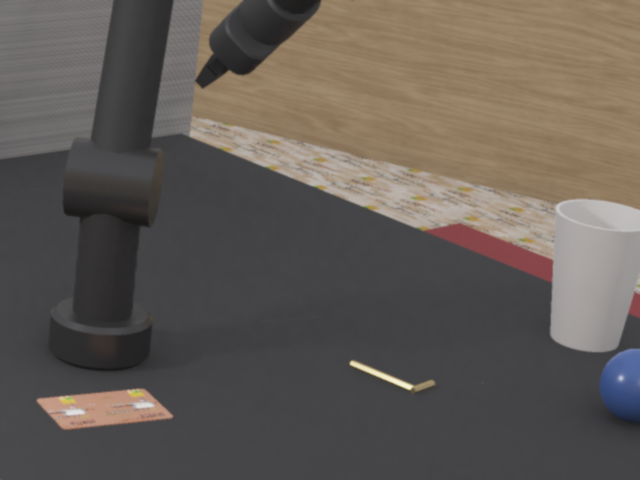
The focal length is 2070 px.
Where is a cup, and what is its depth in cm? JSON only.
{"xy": [593, 272], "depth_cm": 170.3}
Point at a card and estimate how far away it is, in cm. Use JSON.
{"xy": [104, 409], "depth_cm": 149.8}
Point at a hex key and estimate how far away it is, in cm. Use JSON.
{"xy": [392, 379], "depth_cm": 161.0}
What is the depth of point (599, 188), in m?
5.164
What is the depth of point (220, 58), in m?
1.975
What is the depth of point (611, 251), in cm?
169.4
